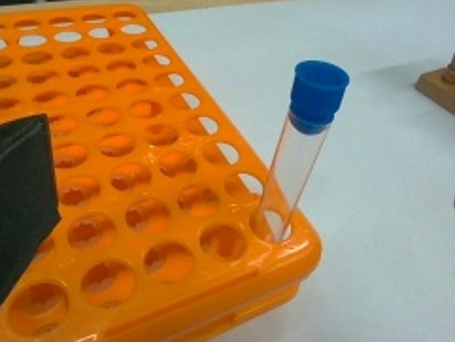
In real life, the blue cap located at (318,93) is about 2 centimeters long.
